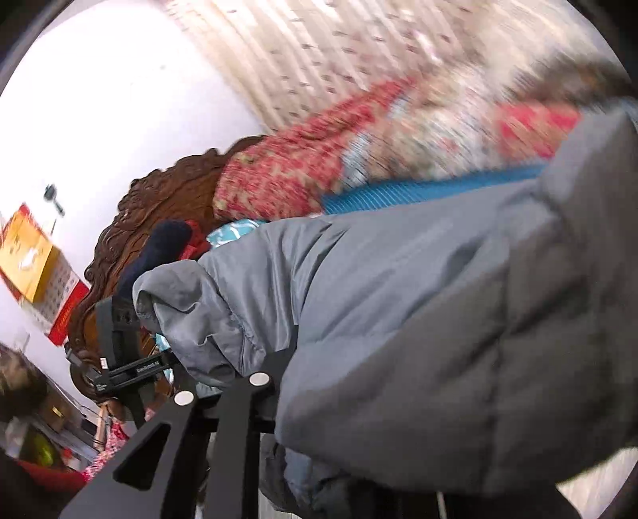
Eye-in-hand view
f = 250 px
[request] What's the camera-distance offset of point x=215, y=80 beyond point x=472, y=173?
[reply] 688 millimetres.
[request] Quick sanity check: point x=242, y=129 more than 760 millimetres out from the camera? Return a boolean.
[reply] True
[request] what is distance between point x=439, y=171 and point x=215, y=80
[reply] 1546 millimetres.
